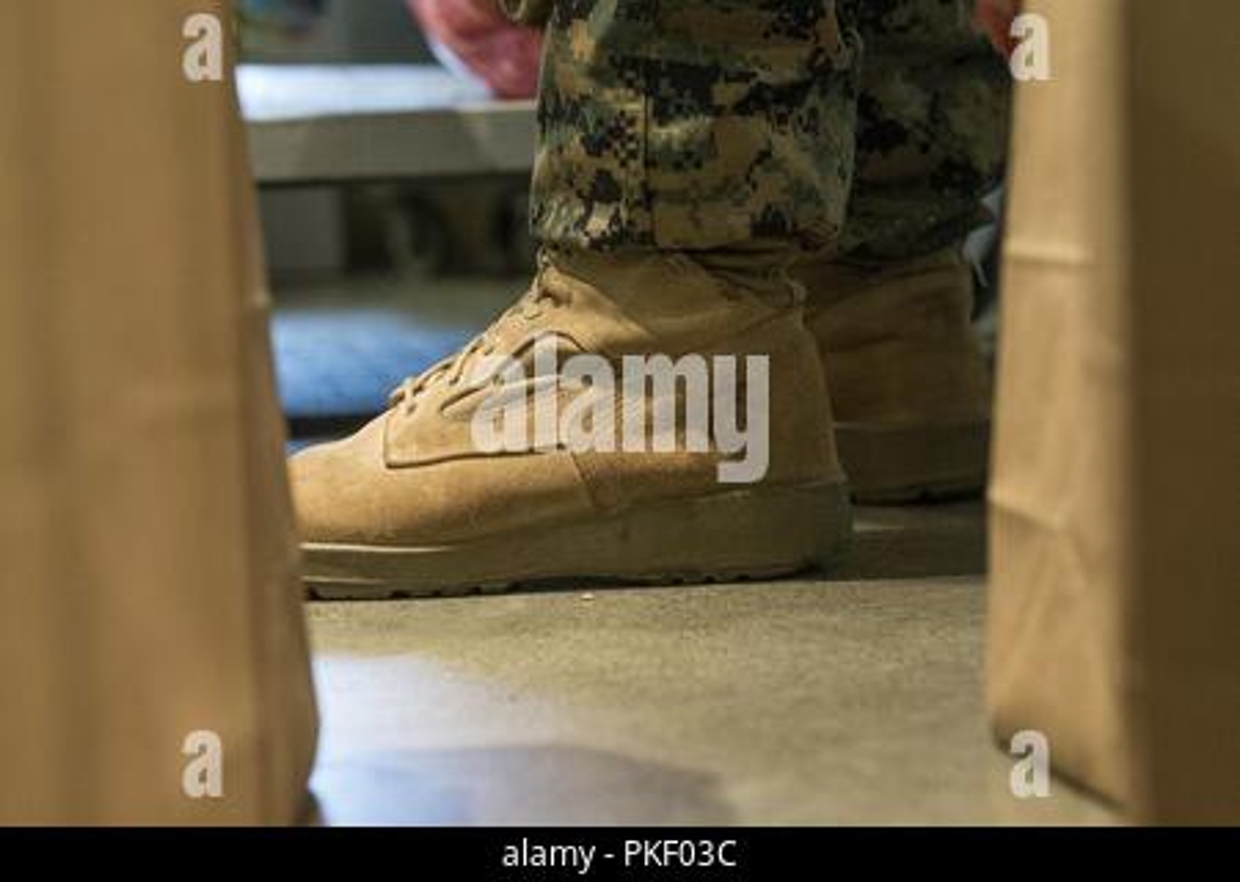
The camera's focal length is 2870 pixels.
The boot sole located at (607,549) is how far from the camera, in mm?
roughly 1515 mm

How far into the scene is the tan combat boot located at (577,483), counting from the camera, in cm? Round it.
roughly 150 cm

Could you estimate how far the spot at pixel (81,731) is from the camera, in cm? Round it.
roughly 112 cm

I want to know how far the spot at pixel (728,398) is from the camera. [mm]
roughly 1507 mm

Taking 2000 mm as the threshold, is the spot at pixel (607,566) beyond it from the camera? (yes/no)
no

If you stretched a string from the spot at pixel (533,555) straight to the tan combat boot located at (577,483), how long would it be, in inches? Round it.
roughly 2 in

